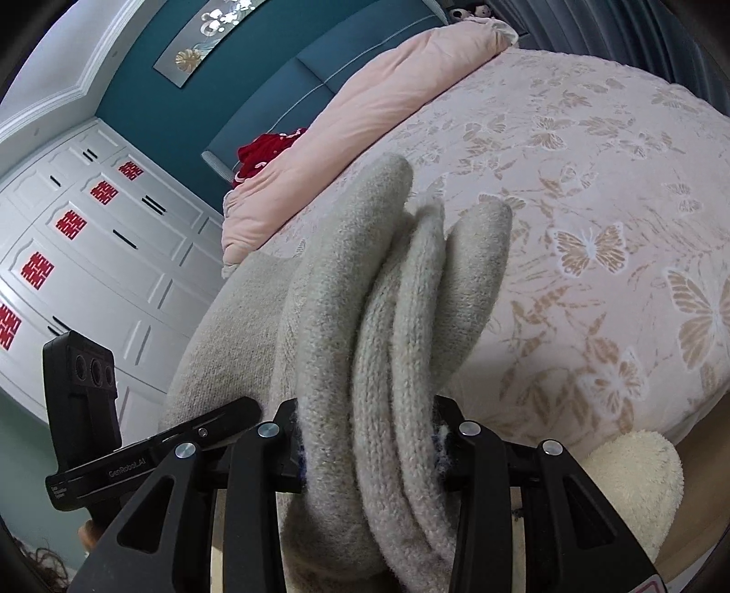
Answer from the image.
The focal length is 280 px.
Question: Find the distance between the surface at (589, 341) and the surface at (236, 228). Tell me briefly.
Answer: The distance is about 131.9 centimeters.

Question: Which object, the surface at (489, 85) or the surface at (172, 183), has more distance to the camera? Tell me briefly.
Answer: Probably the surface at (172, 183).

Question: Measure the straight-line distance from the surface at (172, 183) to the surface at (400, 460). Tell me briefly.
Answer: Around 262.0 centimeters, point to point.

